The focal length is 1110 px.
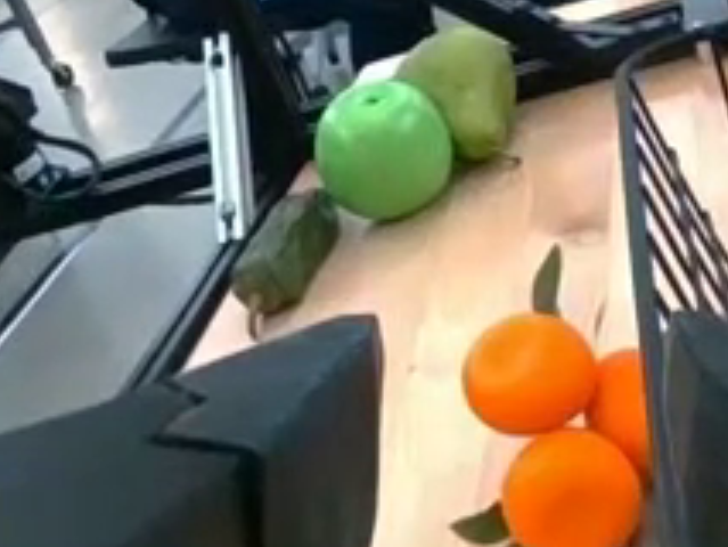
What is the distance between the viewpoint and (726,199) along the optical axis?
51.6cm

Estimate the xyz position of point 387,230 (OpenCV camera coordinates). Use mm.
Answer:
(15, -26, 641)

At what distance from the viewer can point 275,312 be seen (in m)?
0.602

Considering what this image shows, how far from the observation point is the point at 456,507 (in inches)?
16.04

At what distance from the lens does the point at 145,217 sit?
0.854m

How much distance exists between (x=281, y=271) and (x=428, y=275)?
8.4 centimetres

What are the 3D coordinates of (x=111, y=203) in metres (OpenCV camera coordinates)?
(-0.191, -0.055, 0.854)

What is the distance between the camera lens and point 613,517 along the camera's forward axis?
1.150 ft

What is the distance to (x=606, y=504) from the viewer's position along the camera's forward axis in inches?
13.76

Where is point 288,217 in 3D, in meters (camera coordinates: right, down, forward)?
(-0.043, -0.034, 0.653)

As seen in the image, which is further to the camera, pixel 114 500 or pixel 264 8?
pixel 264 8

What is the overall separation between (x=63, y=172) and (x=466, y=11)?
0.360 m

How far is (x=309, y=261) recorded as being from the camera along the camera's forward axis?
2.065ft

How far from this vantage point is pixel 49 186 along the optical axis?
0.881 m

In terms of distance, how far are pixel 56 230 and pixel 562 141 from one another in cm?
42.5

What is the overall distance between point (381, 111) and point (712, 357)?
21.55 inches

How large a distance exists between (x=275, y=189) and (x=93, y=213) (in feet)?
0.568

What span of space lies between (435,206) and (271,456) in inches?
22.65

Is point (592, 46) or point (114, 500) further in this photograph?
point (592, 46)

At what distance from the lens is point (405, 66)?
2.251ft
